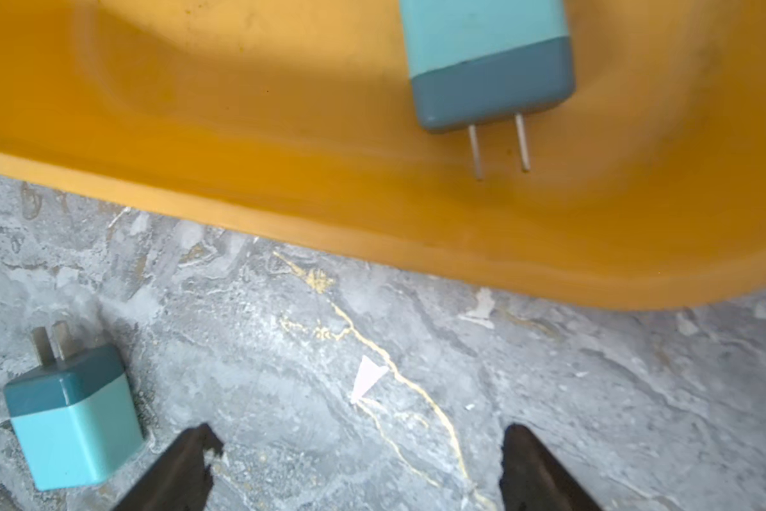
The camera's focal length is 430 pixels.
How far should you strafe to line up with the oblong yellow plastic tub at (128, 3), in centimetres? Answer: 9.4 cm to the left
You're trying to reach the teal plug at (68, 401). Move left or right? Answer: left
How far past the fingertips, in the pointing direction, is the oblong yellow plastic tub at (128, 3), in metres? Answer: 0.123 m
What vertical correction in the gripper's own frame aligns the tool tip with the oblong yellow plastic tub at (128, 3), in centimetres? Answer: 8.0 cm up
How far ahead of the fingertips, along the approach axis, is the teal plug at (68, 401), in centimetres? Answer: 5.4 cm
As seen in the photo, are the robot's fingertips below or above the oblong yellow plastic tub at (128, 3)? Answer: below
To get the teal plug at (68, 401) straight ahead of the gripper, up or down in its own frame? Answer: down
